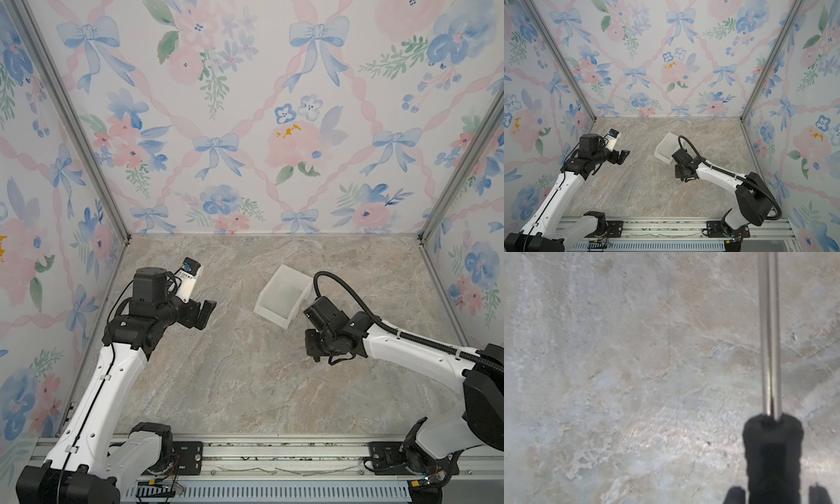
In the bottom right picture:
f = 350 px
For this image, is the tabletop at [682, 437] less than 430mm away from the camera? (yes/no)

yes

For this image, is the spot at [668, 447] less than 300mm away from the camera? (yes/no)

yes

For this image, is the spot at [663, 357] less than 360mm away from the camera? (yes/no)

yes

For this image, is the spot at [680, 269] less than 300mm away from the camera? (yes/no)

yes

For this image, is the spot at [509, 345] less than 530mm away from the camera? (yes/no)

yes

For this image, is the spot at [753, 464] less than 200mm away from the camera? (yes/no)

yes

